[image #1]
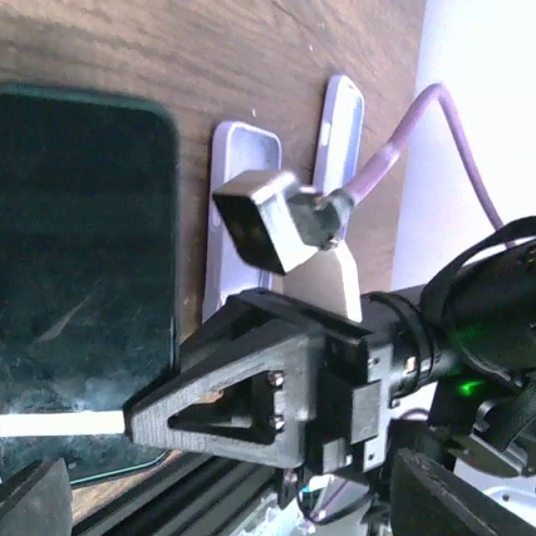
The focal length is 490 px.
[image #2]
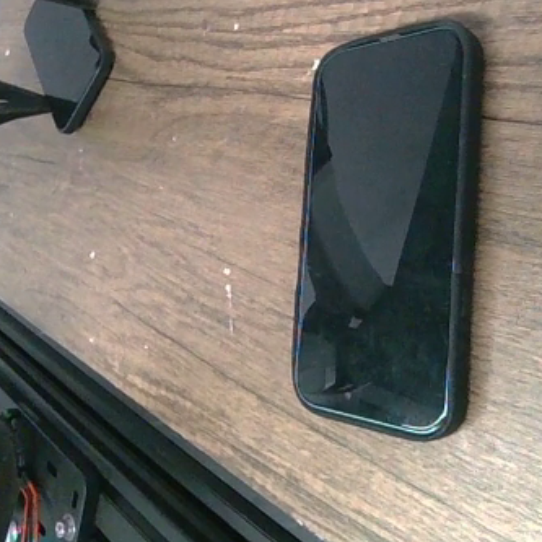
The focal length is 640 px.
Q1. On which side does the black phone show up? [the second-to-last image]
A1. left

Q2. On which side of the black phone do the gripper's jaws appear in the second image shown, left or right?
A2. left

